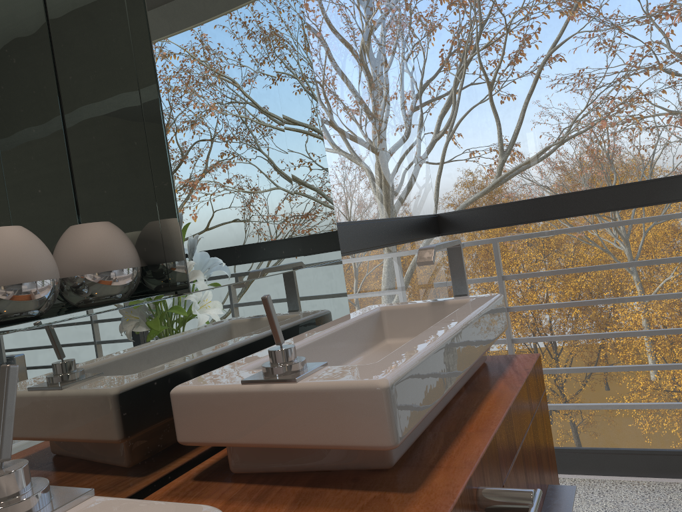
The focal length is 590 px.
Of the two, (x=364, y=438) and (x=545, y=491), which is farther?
(x=545, y=491)

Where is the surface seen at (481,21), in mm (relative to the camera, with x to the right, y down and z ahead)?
(3327, -5390, 13949)

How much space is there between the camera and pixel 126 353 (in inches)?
34.6

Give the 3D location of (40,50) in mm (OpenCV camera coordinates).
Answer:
(-544, -361, 1067)

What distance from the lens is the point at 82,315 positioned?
32.8 inches

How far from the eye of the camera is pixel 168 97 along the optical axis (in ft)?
3.30

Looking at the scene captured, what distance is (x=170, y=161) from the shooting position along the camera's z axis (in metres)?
0.99

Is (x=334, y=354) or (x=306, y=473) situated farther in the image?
(x=334, y=354)

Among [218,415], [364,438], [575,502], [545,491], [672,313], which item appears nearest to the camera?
[364,438]

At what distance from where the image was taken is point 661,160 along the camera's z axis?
378cm

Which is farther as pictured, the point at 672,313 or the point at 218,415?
the point at 672,313

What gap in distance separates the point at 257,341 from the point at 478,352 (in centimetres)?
43

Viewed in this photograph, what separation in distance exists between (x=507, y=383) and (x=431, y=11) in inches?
698

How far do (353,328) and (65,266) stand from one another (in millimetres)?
620

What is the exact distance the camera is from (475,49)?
629 inches

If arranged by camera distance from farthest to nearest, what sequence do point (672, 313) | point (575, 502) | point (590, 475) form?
point (672, 313)
point (590, 475)
point (575, 502)

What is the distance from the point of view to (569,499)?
116 centimetres

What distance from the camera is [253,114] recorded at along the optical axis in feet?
4.05

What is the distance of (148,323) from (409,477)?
1.49 feet

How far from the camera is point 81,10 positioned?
1051 millimetres

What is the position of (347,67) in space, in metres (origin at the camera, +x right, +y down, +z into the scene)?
(0.04, -1.19, 3.86)

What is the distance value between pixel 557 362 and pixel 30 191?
56394 mm

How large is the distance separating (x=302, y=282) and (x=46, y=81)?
25.7 inches
